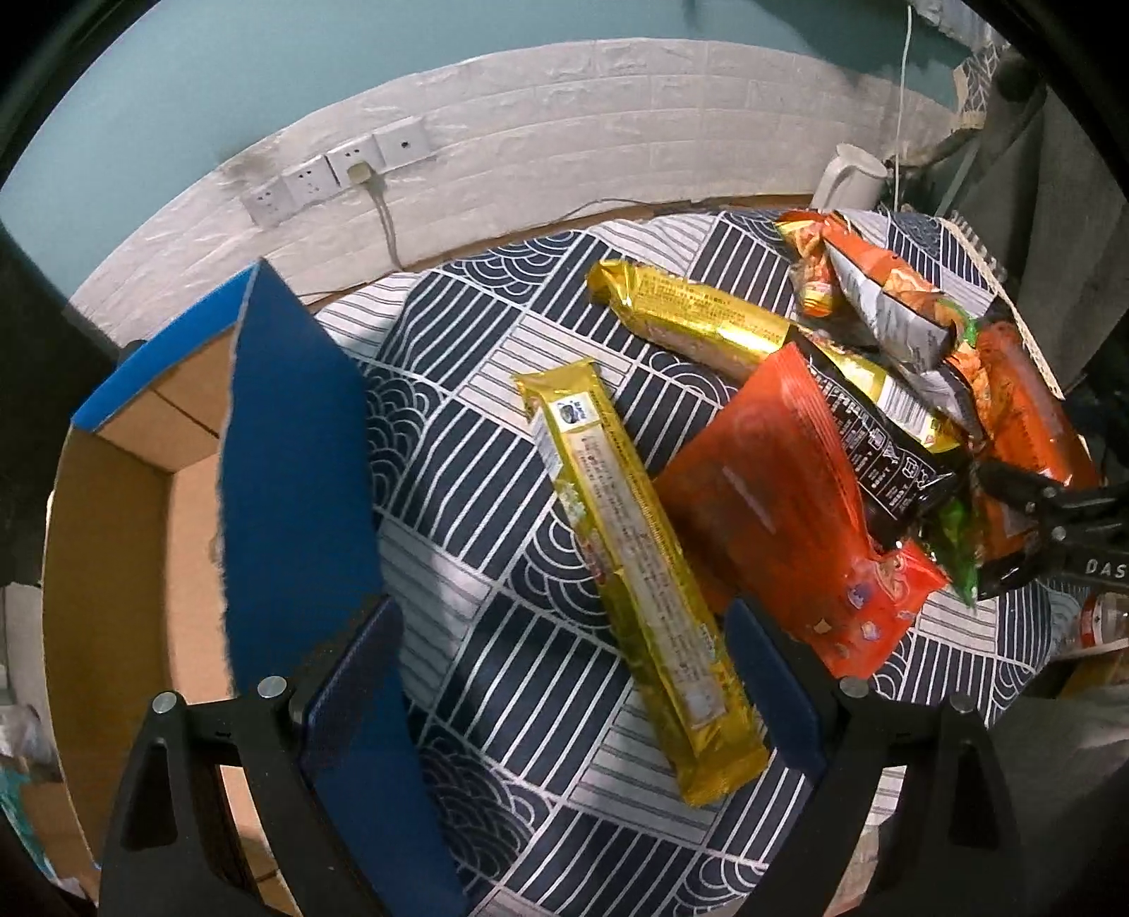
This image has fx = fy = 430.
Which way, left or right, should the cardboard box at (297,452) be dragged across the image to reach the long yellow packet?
right
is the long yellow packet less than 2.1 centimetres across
No
